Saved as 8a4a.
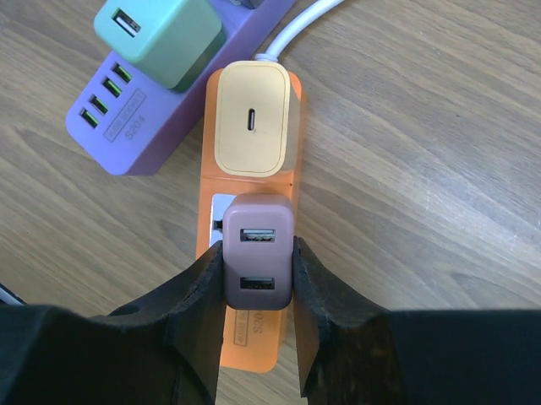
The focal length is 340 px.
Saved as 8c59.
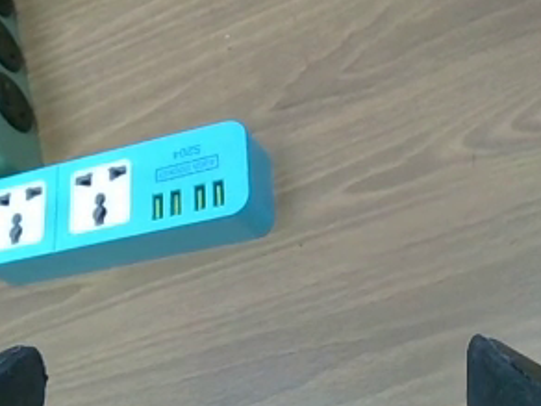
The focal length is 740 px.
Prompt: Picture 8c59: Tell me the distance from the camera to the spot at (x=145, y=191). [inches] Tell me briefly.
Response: Somewhere near 13.9 in.

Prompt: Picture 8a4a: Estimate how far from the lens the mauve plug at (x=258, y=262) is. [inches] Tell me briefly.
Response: The mauve plug at (x=258, y=262) sits about 4.9 in away.

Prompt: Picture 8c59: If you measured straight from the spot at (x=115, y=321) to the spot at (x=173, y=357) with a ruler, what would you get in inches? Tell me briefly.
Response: About 1.5 in.

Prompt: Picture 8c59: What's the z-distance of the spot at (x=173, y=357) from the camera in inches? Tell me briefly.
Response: It's roughly 13.7 in from the lens.

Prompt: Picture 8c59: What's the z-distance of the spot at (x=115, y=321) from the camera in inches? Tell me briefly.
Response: About 14.4 in.

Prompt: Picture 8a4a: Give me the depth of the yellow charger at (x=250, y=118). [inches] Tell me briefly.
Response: Depth: 4.6 in.

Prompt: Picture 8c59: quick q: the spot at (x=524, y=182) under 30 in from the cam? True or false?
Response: True.

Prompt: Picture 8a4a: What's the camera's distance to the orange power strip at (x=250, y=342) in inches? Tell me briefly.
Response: The depth is 6.3 in.

